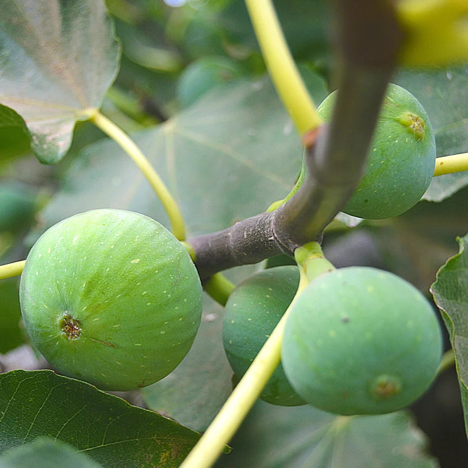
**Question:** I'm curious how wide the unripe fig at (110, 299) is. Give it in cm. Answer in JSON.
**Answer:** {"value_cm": 4.3}

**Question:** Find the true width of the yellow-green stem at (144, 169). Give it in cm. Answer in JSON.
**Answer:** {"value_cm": 0.3}

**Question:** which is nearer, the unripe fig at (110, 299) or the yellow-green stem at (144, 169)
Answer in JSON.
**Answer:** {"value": "unripe fig"}

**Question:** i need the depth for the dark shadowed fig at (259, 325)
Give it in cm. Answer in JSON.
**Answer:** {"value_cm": 19.6}

